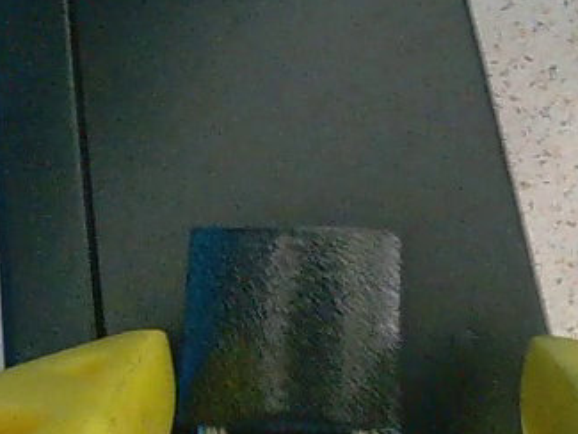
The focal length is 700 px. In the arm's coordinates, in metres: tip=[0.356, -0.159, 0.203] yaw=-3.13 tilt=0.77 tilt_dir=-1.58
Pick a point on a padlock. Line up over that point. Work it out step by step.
Padlock: at (292, 321)
Going straight down, the gripper lands at: (345, 374)
Error right in the picture ~ -0.008 m
Error up in the picture ~ 0.007 m
Picture right, in the arm's axes = (cos(yaw), sin(yaw)) = (cos(-3.13), sin(-3.13)) = (-1.000, -0.012)
Picture up, in the arm's axes = (-sin(yaw), cos(yaw)) = (0.012, -1.000)
Move = error right * picture right + error up * picture up = -0.008 * (-1.000, -0.012) + 0.007 * (0.012, -1.000) = (0.008, -0.007) m
Goal = tip + move = (0.356, -0.159) + (0.008, -0.007) = (0.364, -0.166) m
Length of the move = sqrt(0.008**2 + (-0.007)**2) = 0.011 m
Already lined up (within 0.02 m)? 0.011 < 0.02, so yes
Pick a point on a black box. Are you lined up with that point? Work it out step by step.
Black box: at (267, 50)
Going straight down, the gripper lands at: (345, 374)
Error right in the picture ~ -0.013 m
Error up in the picture ~ 0.052 m
Picture right, in the arm's axes = (cos(yaw), sin(yaw)) = (cos(-3.13), sin(-3.13)) = (-1.000, -0.012)
Picture up, in the arm's axes = (-sin(yaw), cos(yaw)) = (0.012, -1.000)
Move = error right * picture right + error up * picture up = -0.013 * (-1.000, -0.012) + 0.052 * (0.012, -1.000) = (0.014, -0.052) m
Goal = tip + move = (0.356, -0.159) + (0.014, -0.052) = (0.370, -0.211) m
Length of the move = sqrt(0.014**2 + (-0.052)**2) = 0.054 m
Lined up (within 0.02 m)? 0.054 >= 0.02, so no
